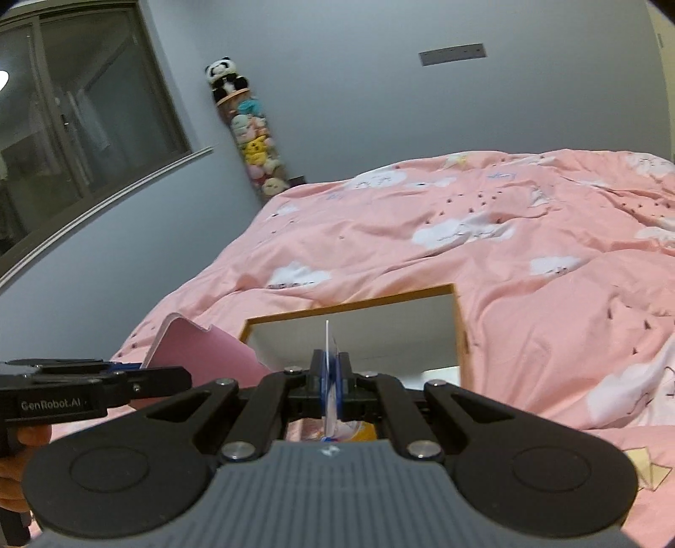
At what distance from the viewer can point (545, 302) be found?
337mm

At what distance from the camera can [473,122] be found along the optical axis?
169.6 centimetres

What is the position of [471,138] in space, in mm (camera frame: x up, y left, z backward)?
(949, -916, -1764)

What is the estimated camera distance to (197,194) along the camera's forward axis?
183.4 cm

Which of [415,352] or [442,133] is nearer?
[415,352]

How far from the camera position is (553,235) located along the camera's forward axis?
54.4 cm

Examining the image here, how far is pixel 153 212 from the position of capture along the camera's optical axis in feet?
5.022

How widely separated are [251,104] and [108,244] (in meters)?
1.401

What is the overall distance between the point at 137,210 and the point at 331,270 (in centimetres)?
135.2

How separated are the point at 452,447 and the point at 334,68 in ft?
7.465

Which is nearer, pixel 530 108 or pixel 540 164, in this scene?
pixel 540 164

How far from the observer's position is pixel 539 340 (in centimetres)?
28.6

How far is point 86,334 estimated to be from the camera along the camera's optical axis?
1119 millimetres

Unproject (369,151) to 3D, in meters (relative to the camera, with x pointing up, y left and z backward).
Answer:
(0.928, -0.260, -2.060)

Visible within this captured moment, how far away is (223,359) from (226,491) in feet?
0.554

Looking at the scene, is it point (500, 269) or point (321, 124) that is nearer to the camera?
point (500, 269)

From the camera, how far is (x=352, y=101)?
6.181ft

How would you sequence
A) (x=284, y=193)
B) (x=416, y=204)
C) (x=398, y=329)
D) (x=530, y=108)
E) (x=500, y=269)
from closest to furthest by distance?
1. (x=398, y=329)
2. (x=500, y=269)
3. (x=416, y=204)
4. (x=284, y=193)
5. (x=530, y=108)

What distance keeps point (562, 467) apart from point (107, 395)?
0.172 metres

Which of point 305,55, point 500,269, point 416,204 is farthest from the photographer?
point 305,55

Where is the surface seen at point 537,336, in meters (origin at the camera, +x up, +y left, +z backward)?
(-0.058, -0.226, -0.291)

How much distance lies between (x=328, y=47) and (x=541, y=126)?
4.967ft

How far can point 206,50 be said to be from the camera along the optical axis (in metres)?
1.850
